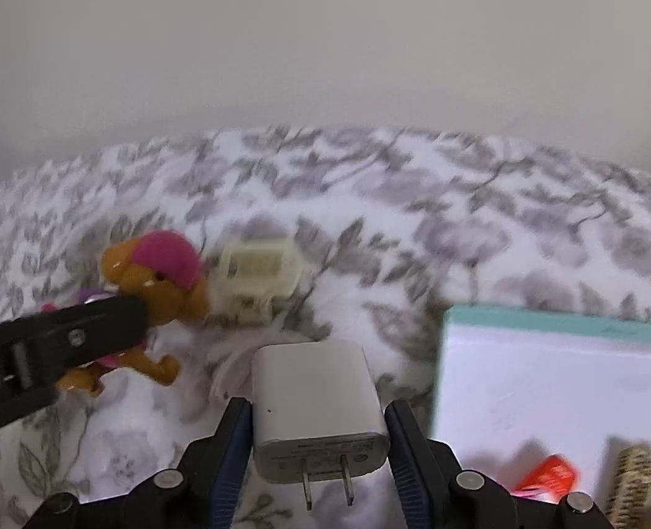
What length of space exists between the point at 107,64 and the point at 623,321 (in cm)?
61.5

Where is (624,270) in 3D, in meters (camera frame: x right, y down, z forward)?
(0.228, -0.003, 0.225)

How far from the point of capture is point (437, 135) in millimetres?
360

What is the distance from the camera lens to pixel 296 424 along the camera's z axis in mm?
100

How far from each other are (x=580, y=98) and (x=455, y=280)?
25.8 cm

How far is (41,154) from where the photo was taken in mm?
566

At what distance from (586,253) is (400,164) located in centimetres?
17.8

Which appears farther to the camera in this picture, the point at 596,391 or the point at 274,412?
the point at 596,391

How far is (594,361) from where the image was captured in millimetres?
186

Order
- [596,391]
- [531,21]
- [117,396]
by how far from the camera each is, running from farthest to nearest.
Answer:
1. [531,21]
2. [117,396]
3. [596,391]

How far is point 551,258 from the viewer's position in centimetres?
24.3

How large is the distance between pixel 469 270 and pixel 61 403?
31.6 cm

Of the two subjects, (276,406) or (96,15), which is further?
(96,15)

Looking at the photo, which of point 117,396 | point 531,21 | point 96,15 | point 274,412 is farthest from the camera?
point 96,15

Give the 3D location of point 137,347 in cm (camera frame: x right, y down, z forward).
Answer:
(-6.9, 2.9, 12.6)

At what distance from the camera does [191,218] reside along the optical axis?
335mm

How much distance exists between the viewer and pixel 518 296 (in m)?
0.228

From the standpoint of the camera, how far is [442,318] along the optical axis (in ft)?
0.747

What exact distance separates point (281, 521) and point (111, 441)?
12.7 centimetres

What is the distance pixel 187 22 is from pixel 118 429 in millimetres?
417

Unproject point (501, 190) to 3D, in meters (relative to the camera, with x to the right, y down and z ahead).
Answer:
(0.148, -0.065, 0.295)

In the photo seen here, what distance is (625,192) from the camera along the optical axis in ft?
0.912

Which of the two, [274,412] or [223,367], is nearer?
[274,412]
